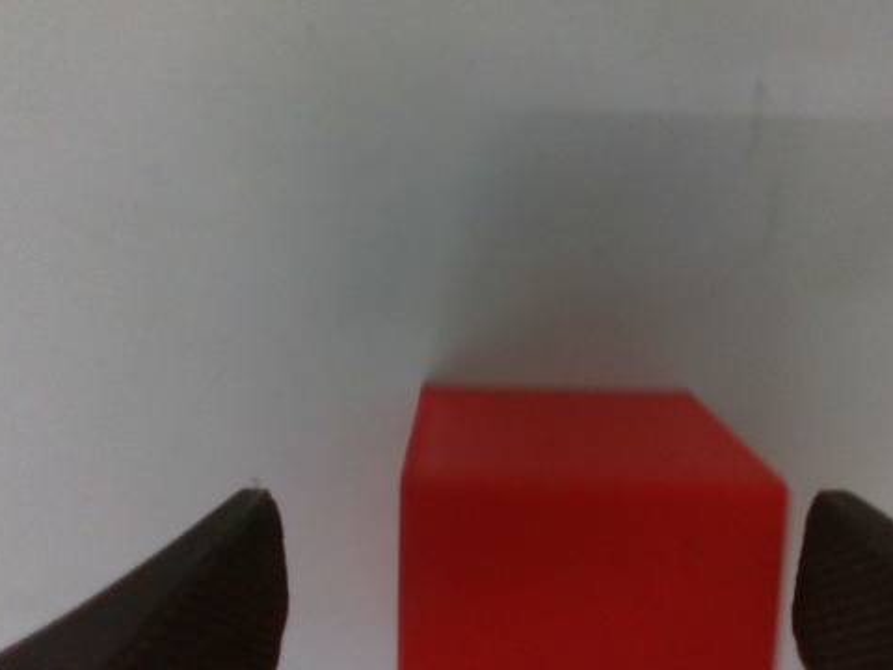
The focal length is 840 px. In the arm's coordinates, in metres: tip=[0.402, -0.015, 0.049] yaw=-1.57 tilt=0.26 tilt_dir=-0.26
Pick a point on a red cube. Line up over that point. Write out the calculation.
Red cube: pixel (588, 522)
Going straight down, the gripper lands at: (534, 566)
Error right in the picture: about 0.006 m
Error up in the picture: about 0.010 m
Picture right, in the arm's axes = (cos(yaw), sin(yaw)) = (cos(-1.57), sin(-1.57)) = (0.001, -1.000)
Picture up, in the arm's axes = (-sin(yaw), cos(yaw)) = (1.000, 0.001)
Move = error right * picture right + error up * picture up = 0.006 * (0.001, -1.000) + 0.010 * (1.000, 0.001) = (0.010, -0.006) m
New position = tip + move = (0.402, -0.015) + (0.010, -0.006) = (0.412, -0.021) m
Length of the move = sqrt(0.010^2 + (-0.006)^2) = 0.012 m
Lined up to begin with (within 0.02 m)? 0.012 < 0.02, so yes
